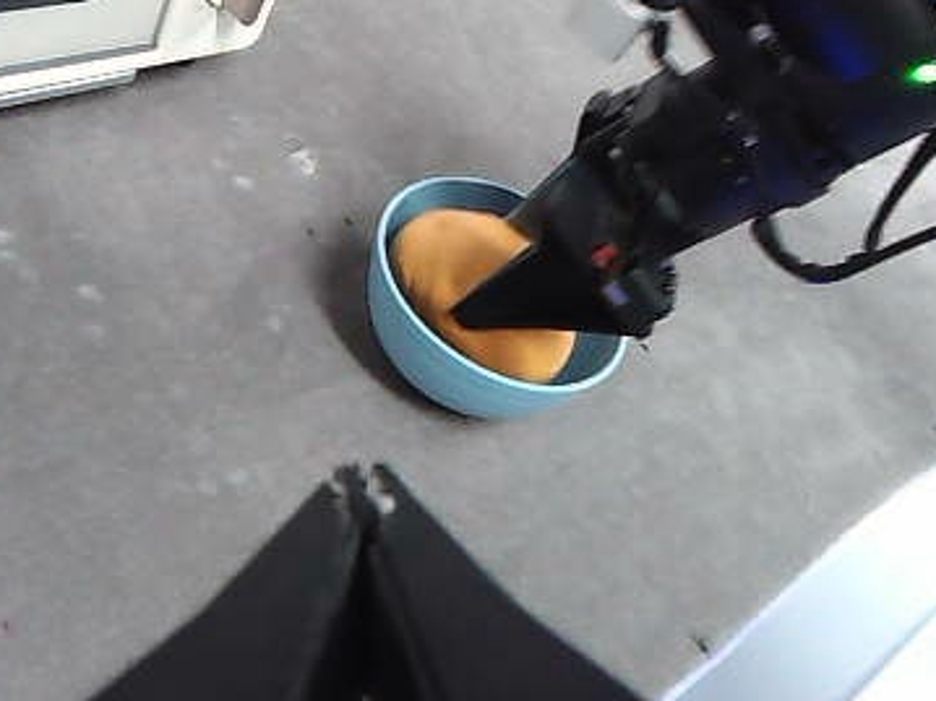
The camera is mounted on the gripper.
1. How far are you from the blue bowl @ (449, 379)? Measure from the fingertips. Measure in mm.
369 mm
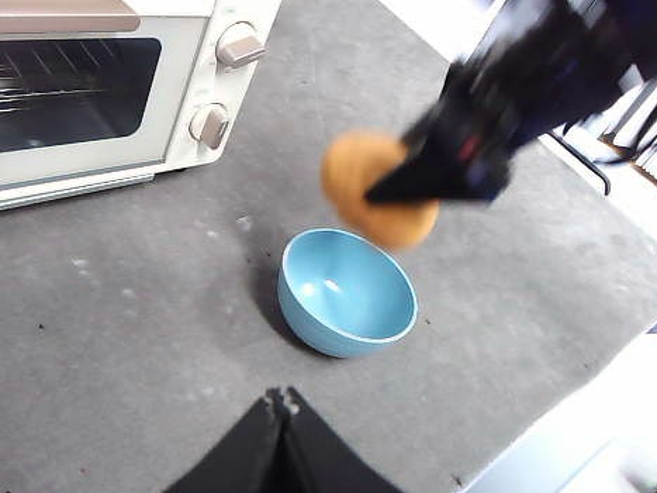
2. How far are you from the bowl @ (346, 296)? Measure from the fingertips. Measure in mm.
449 mm
